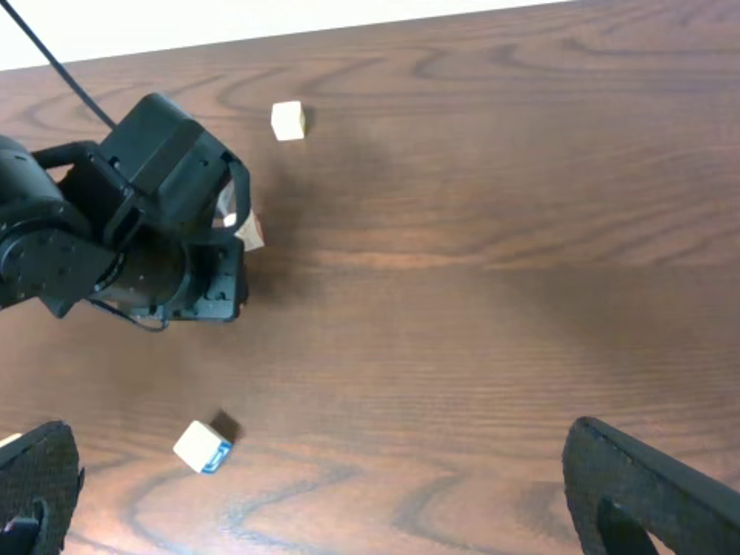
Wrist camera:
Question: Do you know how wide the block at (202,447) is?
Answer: About 39 mm across.

